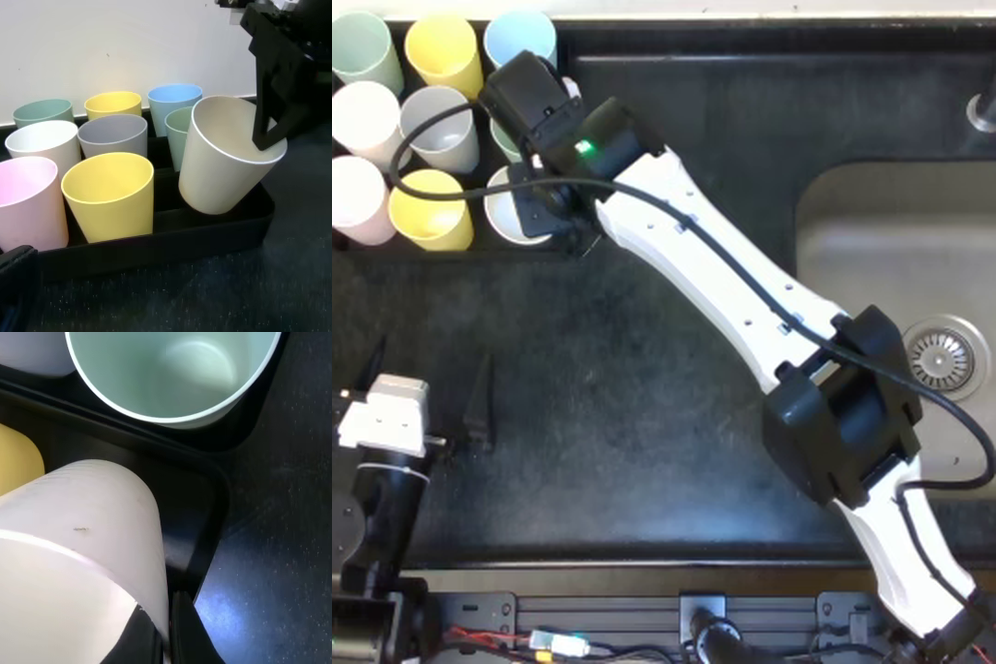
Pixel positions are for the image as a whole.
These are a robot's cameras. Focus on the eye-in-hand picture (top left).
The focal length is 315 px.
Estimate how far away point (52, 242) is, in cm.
27.7
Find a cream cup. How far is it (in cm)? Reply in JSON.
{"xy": [220, 159], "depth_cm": 21.1}
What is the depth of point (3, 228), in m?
0.242
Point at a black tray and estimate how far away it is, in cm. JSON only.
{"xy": [189, 237], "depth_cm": 26.6}
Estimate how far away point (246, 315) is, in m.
0.239
